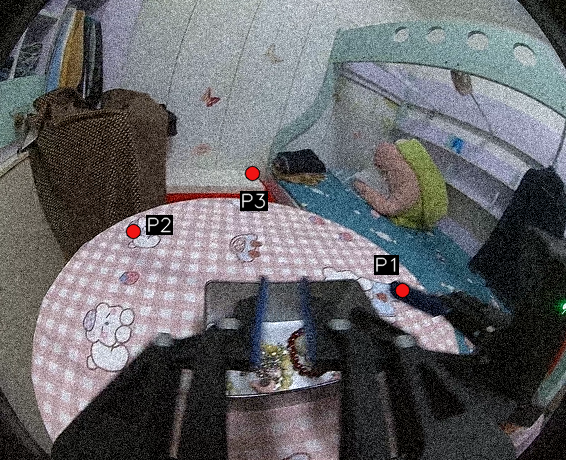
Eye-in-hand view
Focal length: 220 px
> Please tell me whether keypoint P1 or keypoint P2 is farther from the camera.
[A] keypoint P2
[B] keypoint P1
A
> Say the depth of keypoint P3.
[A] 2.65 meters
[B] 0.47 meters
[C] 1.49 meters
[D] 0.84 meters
C
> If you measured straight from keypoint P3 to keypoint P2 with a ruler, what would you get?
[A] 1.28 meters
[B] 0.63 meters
A
